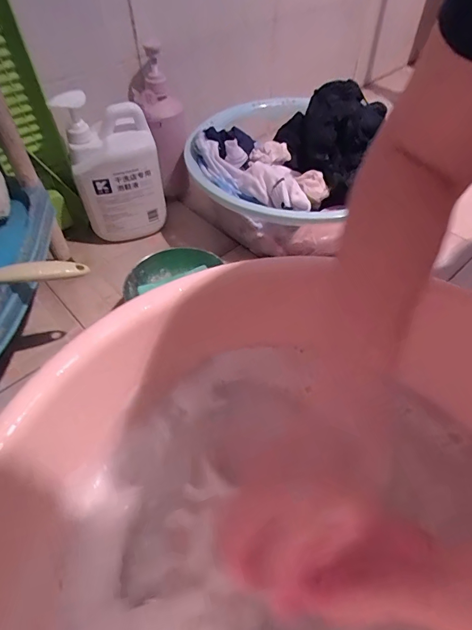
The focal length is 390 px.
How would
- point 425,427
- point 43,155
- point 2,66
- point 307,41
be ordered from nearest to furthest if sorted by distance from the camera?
point 425,427, point 2,66, point 43,155, point 307,41

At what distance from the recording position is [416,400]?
44.4 cm

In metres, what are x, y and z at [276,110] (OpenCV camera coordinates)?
(0.080, -0.403, 0.767)

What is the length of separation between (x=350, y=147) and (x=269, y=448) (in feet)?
1.564

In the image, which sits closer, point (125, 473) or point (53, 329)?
point (125, 473)

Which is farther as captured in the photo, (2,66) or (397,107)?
(2,66)

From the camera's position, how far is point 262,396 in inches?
16.88

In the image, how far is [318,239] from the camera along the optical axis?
1.966 ft

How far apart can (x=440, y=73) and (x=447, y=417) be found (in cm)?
34.2

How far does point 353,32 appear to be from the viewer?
953mm

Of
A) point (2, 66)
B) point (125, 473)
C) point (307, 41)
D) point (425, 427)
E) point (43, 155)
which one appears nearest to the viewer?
point (125, 473)

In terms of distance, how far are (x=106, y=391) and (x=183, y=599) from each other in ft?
0.612

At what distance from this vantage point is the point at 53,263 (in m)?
0.461

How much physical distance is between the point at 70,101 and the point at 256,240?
0.339 metres

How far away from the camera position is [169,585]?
1.045 feet

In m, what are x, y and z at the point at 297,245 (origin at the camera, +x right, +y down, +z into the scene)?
(0.099, -0.113, 0.628)

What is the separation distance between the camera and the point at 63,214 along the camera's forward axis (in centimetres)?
68.0

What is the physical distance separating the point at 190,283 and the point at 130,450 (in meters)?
0.181

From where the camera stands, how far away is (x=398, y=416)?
0.435 metres

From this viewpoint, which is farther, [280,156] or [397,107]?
[280,156]

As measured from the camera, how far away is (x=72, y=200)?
0.684 m

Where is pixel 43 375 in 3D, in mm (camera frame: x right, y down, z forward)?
(-161, 51, 326)

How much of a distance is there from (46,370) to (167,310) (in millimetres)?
121
